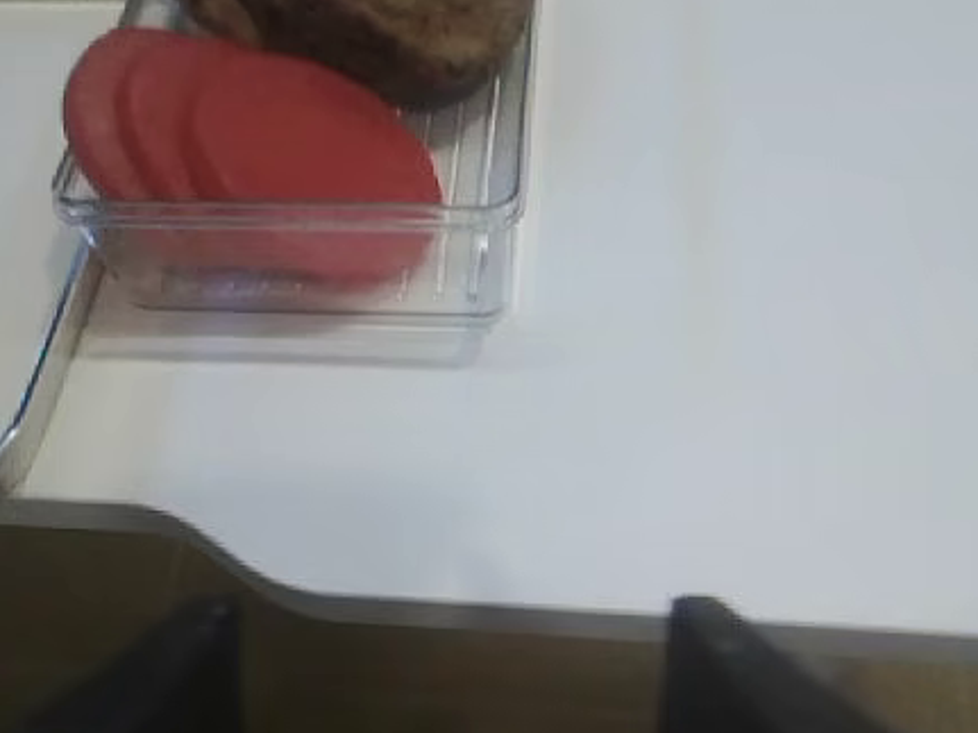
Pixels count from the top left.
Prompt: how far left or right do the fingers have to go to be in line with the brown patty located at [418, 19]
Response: 1.1 centimeters to the left.

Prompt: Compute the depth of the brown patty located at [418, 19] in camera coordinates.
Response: 36.6 centimeters.

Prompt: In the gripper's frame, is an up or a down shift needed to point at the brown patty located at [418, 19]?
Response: Up.

